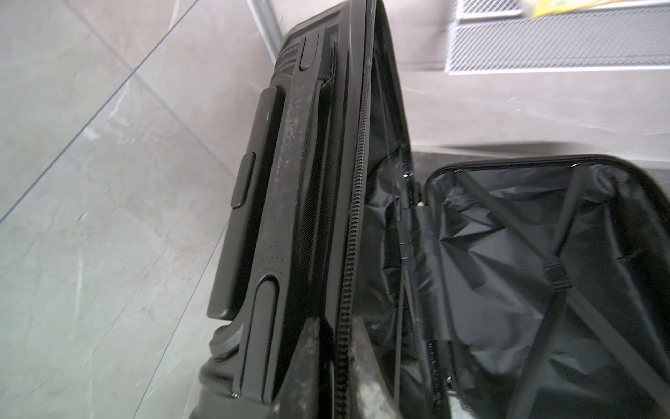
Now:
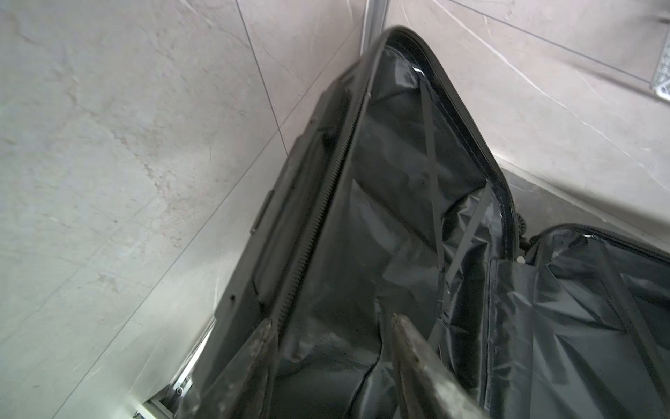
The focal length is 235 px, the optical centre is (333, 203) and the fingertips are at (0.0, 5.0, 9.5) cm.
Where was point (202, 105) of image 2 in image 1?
[181, 186]
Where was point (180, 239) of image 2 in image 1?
[190, 278]
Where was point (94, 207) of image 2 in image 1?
[130, 259]
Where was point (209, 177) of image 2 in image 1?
[199, 231]
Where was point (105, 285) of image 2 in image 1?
[146, 314]
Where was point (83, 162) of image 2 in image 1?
[121, 233]
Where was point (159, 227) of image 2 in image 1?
[173, 270]
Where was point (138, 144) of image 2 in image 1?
[148, 218]
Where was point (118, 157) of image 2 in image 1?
[139, 227]
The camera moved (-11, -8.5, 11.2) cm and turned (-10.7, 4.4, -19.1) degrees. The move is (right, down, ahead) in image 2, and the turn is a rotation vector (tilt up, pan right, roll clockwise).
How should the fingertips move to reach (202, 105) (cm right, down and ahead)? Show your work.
In image 1: (181, 186)
Lens distortion: small
Without the rotation = (181, 186) rotated by (10.7, -4.4, 19.1) degrees = (168, 81)
Disparity in x = 168 - 202 = -34 px
Pixels from centre = 168 - 333 = -165 px
Depth = (focal length · move right - pixels from centre · move ahead) / disparity = (235 · (-11) - (-165) · 11.2) / (-34) = (-2585 - (-1848)) / (-34) = -737 / (-34) = 21.7 cm
Right of the camera ≈ -12.2 cm
Down from the camera ≈ -8.5 cm
From the fingertips = (right, down, depth) - fingertips = (-12.2, -8.5, 21.7) - (0.0, 5.0, 9.5) = (-12.2, -13.5, 12.2) cm
Between the fingers? no
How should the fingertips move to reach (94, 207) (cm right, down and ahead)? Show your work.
In image 1: (130, 259)
Lens distortion: small, but non-square pixels can throw off triangulation
Estimated depth ≈ 18.1 cm
Right of the camera = (x - centre x) · depth / focal length = (94 - 333) · 18.1 / 235 = -18.4 cm
Down from the camera = (y - centre y) · depth / focal length = (207 - 203) · 18.1 / 235 = 0.3 cm
From the fingertips = (right, down, depth) - fingertips = (-18.4, 0.3, 18.1) - (0.0, 5.0, 9.5) = (-18.4, -4.7, 8.6) cm
Between the fingers? no
